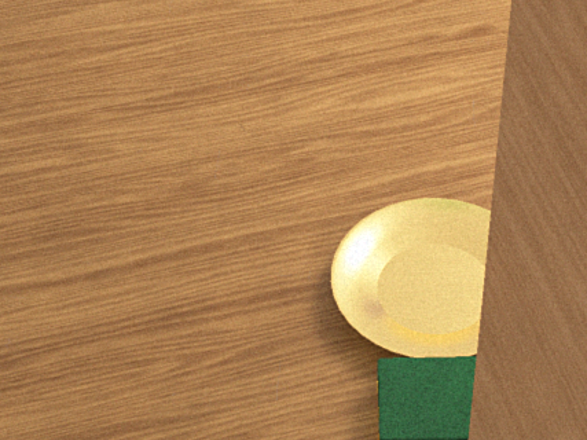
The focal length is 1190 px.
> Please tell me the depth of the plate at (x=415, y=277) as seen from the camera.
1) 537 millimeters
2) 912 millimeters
2) 912 millimeters
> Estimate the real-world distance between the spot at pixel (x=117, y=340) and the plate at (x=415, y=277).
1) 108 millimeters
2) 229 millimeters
2) 229 millimeters
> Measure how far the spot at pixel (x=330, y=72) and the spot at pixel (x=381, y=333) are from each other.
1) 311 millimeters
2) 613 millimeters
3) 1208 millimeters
1) 311 millimeters
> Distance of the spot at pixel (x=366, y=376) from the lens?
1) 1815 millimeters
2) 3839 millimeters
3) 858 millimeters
3) 858 millimeters
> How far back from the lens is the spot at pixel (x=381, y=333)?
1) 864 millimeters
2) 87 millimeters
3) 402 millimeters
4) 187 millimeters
1) 864 millimeters
